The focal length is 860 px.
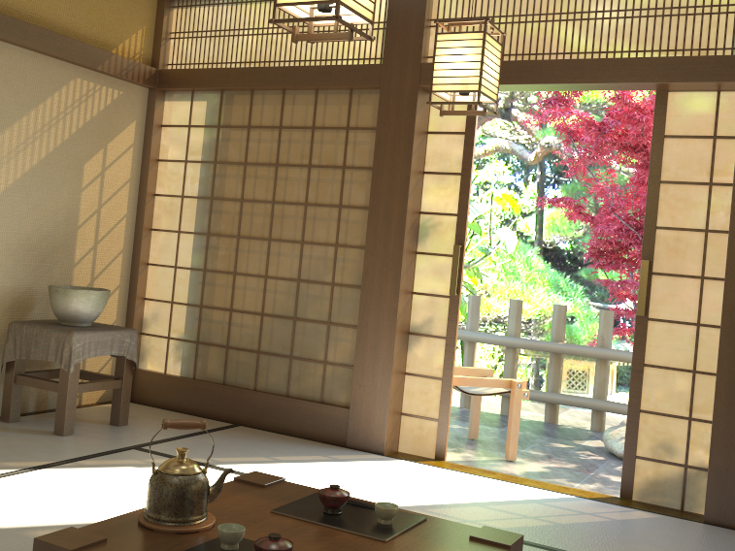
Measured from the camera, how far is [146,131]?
610 cm

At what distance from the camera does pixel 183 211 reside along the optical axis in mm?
6045

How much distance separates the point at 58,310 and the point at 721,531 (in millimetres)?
3764

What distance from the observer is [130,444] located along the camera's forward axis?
4.81 m

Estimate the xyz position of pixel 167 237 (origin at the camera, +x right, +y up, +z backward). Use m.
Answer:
(-1.42, 0.27, -6.10)

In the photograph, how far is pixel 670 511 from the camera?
178 inches

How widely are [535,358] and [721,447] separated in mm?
6678

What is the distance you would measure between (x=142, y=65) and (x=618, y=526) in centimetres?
422

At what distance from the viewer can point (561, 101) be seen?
8221mm

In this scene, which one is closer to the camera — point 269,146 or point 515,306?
point 269,146

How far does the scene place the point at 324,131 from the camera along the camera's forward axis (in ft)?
18.2

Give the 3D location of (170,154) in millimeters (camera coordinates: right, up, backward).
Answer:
(-1408, 864, -6113)

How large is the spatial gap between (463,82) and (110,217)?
328 centimetres

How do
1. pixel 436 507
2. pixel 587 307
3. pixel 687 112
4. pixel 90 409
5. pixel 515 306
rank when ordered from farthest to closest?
pixel 587 307
pixel 515 306
pixel 90 409
pixel 687 112
pixel 436 507

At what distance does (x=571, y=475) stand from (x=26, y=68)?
167 inches

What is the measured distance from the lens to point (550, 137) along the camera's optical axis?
1096cm

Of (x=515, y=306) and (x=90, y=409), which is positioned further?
(x=515, y=306)

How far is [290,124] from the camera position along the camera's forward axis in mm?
5656

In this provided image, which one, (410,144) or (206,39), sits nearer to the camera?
(410,144)

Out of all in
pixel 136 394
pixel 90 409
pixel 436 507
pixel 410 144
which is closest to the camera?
pixel 436 507

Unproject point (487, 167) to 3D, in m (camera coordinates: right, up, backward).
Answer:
(1.55, 1.40, -11.09)

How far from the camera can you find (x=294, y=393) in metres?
5.58

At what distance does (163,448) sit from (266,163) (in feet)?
6.55
